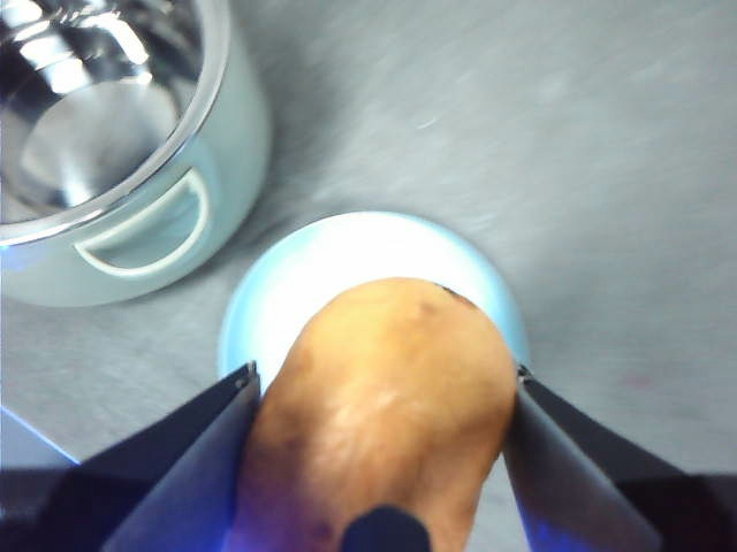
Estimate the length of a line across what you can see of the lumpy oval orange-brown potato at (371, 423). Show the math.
True size ≈ 5.0 cm
Edge pixels: (262, 404), (501, 446)
Apparent size = √((501 - 262)² + (446 - 404)²) = 243 px
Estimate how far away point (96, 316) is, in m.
0.370
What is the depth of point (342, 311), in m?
0.110
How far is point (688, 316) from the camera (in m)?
0.382
